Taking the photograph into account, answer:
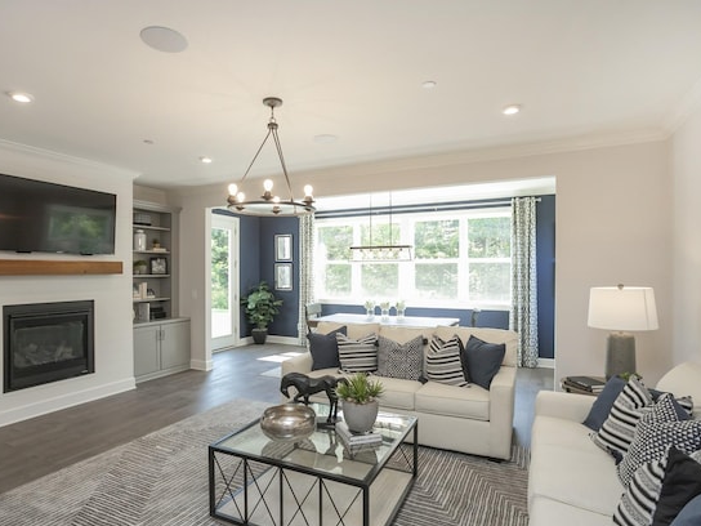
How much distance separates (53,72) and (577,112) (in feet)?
12.5

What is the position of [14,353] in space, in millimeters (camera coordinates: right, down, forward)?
(-3369, 912, 3956)

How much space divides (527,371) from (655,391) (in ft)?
12.9

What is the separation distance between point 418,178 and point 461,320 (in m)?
3.27

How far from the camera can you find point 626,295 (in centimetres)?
304

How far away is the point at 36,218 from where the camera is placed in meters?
4.07

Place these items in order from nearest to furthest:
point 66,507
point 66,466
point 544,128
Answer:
point 66,507 < point 66,466 < point 544,128

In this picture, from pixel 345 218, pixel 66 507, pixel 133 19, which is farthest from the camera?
pixel 345 218

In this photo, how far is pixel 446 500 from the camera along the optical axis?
2.64 metres

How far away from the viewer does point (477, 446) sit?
3.24 meters

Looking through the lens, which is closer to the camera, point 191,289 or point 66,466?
point 66,466

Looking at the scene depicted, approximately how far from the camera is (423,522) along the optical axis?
2.40m

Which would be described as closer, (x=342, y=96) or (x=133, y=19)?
(x=133, y=19)

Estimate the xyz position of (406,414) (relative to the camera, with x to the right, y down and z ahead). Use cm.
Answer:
(47, 128, 345)

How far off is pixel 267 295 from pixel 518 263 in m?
4.62

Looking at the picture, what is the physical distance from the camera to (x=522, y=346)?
658cm

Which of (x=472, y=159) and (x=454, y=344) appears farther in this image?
(x=472, y=159)

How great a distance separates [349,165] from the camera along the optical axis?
16.1 ft

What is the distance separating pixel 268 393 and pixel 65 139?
11.3ft

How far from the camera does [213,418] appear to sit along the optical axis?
4.05 m

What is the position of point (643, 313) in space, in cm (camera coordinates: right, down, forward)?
(207, 36, 298)

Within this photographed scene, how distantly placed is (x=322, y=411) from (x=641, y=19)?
3023 millimetres

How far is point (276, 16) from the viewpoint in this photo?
6.58 ft
